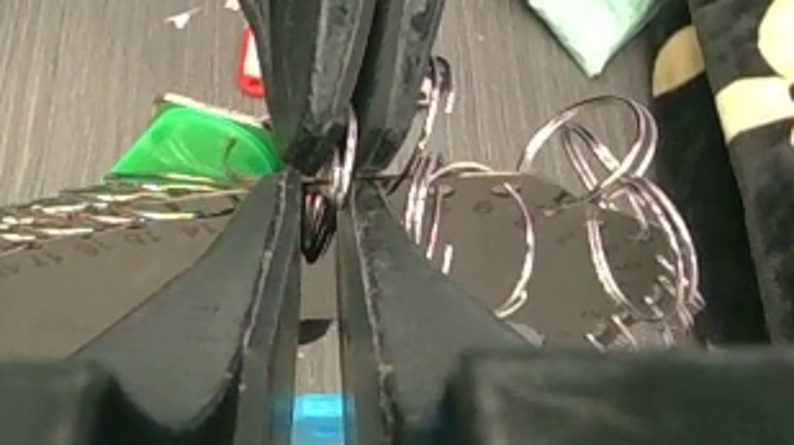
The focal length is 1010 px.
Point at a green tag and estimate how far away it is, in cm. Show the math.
Position in the image: (196, 142)
Endpoints: (194, 178), (198, 104)
Apparent span = √((198 - 194)² + (178 - 104)²) = 74 px
Physical span ≈ 1.3 cm
Depth = focal length × physical span / apparent span = 1010 × 1.3 / 74 = 17.7 cm
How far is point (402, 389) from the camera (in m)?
0.07
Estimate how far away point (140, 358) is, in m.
0.08
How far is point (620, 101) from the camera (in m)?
0.62
